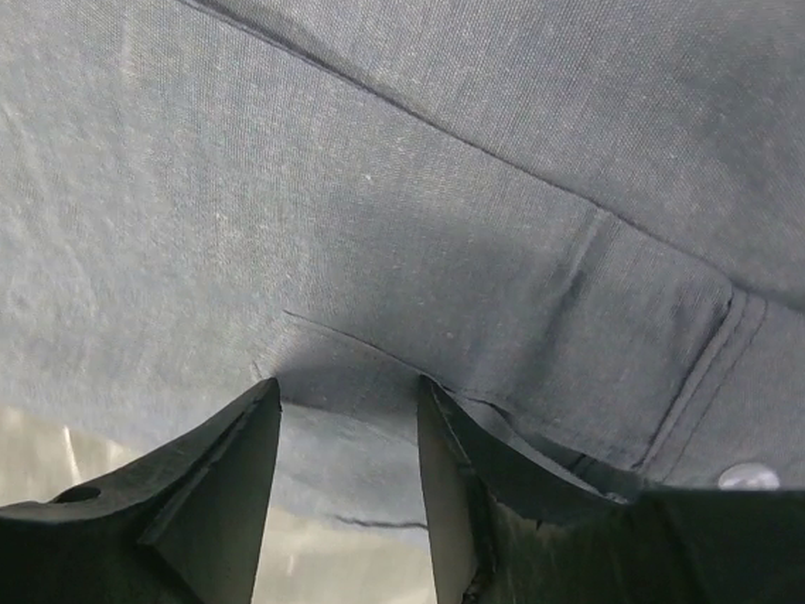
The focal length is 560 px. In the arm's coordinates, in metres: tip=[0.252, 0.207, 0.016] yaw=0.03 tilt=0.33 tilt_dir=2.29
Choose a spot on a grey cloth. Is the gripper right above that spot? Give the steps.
Grey cloth: pixel (328, 173)
Where the gripper would land: (351, 377)
Error right in the image ≈ -0.004 m
Error up in the image ≈ 0.057 m
Image right, in the arm's axes = (cos(yaw), sin(yaw)) = (cos(0.03), sin(0.03)) = (1.000, 0.030)
Image up, in the arm's axes = (-sin(yaw), cos(yaw)) = (-0.030, 1.000)
Move = error right × image right + error up × image up = -0.004 × (1.000, 0.030) + 0.057 × (-0.030, 1.000) = (-0.006, 0.057) m
Goal = tip + move = (0.252, 0.207) + (-0.006, 0.057) = (0.246, 0.264) m
Distance to move = √((-0.006)² + 0.057²) = 0.057 m
Lined up (within 0.02 m)? 0.057 ≥ 0.02, so no
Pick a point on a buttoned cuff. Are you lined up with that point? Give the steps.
Buttoned cuff: pixel (750, 475)
Where the gripper would land: (351, 377)
Error right in the image ≈ 0.106 m
Error up in the image ≈ -0.013 m
Image right, in the arm's axes = (cos(yaw), sin(yaw)) = (cos(0.03), sin(0.03)) = (1.000, 0.030)
Image up, in the arm's axes = (-sin(yaw), cos(yaw)) = (-0.030, 1.000)
Move = error right × image right + error up × image up = 0.106 × (1.000, 0.030) + (-0.013) × (-0.030, 1.000) = (0.106, -0.010) m
Goal = tip + move = (0.252, 0.207) + (0.106, -0.010) = (0.358, 0.197) m
Distance to move = √(0.106² + (-0.010)²) = 0.106 m
Lined up (within 0.02 m)? 0.106 ≥ 0.02, so no
